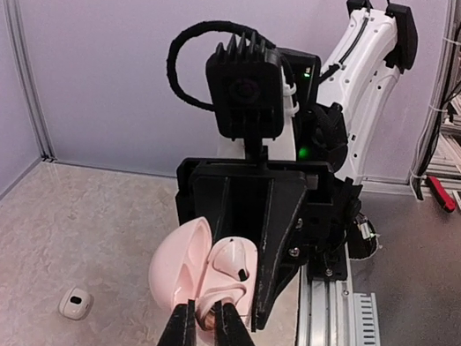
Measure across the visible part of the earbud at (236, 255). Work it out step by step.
Physical size ~ 1.4 cm
Edges: (227, 274), (243, 243)
Size in the image = sqrt((243 - 227)**2 + (274 - 243)**2) = 35 px
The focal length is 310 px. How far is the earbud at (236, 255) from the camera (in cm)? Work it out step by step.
Distance from the camera = focal length * physical size / size in the image = 310 * 1.4 / 35 = 12.4 cm
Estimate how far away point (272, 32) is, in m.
0.569
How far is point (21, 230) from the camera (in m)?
0.587
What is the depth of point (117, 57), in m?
0.678
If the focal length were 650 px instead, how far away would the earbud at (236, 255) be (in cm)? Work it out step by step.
Distance from the camera = focal length * physical size / size in the image = 650 * 1.4 / 35 = 26.0 cm
